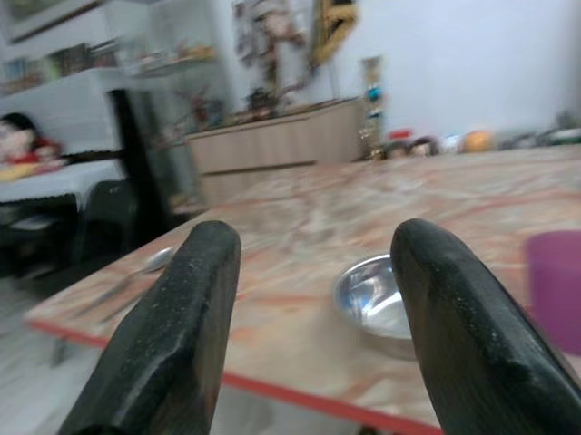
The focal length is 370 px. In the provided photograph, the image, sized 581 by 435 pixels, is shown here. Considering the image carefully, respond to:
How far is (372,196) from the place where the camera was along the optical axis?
30.22 inches

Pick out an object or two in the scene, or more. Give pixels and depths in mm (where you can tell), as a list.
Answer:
- cup (554,290)
- bowl (377,302): 373 mm

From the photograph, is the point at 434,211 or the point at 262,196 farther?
the point at 262,196

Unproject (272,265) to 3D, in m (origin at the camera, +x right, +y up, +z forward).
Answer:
(-0.030, -0.070, 0.531)

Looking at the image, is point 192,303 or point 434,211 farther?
point 434,211

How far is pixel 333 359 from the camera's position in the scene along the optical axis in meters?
0.328

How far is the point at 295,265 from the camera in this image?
52.2 cm

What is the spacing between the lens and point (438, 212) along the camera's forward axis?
0.609 metres

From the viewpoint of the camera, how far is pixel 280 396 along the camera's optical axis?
31.3 cm

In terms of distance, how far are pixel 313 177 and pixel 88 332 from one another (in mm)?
704

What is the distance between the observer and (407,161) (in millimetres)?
1000

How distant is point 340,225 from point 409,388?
1.230 ft

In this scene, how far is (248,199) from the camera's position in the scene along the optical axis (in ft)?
3.053

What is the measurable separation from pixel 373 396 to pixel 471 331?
25.4cm

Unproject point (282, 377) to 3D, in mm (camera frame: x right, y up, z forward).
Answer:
(-9, -140, 318)

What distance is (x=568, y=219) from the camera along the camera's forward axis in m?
0.500

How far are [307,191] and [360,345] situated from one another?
59.1cm

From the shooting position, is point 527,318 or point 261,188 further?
point 261,188
